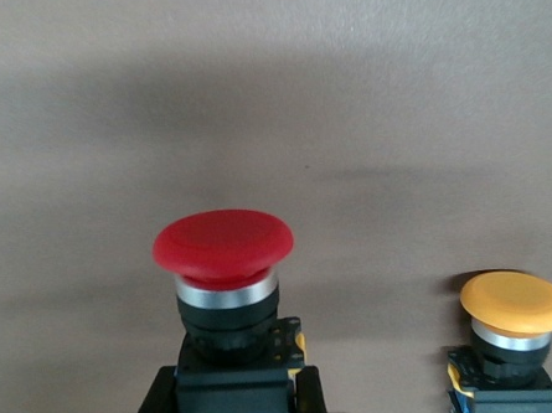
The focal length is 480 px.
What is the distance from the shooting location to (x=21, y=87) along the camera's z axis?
0.189m

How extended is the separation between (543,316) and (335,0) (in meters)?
0.137

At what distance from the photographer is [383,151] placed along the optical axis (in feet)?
0.623

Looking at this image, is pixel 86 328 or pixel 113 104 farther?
pixel 86 328

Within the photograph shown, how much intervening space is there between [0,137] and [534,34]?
0.690 feet

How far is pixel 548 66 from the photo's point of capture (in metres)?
0.177

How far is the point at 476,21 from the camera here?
0.174 m

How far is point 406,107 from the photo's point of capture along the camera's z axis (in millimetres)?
184

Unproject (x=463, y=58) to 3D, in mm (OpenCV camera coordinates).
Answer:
(69, -54, 178)

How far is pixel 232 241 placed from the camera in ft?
0.431

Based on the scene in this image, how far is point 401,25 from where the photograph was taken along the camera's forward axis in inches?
6.91

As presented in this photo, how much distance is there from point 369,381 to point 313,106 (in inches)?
5.06

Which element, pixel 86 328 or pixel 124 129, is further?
pixel 86 328

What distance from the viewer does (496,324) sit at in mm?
176

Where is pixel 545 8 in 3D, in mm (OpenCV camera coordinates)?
(95, -70, 171)

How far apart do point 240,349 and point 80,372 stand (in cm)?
13.3

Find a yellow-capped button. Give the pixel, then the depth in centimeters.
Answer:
(509, 364), 18.2 centimeters
